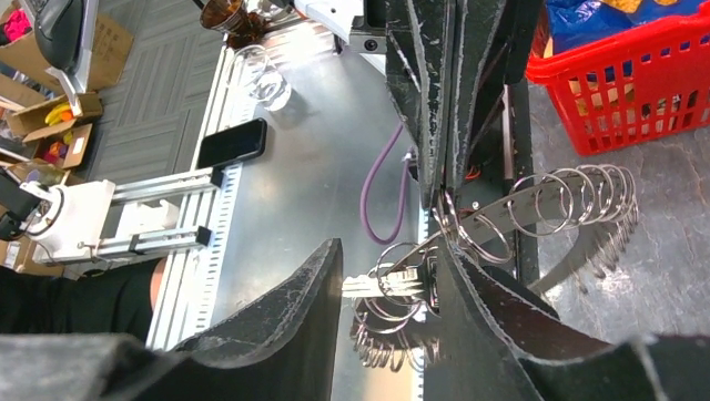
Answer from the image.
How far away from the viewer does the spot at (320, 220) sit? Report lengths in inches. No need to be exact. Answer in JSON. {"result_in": 29}
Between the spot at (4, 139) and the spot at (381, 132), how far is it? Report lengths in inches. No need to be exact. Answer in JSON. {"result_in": 107}
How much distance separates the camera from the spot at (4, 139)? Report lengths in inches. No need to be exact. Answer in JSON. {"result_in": 106}
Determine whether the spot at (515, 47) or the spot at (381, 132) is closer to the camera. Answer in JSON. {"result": "spot at (515, 47)"}
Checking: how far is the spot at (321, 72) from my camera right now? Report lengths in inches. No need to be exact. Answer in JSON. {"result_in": 34}
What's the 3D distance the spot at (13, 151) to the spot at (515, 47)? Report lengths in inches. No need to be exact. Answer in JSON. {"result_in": 123}
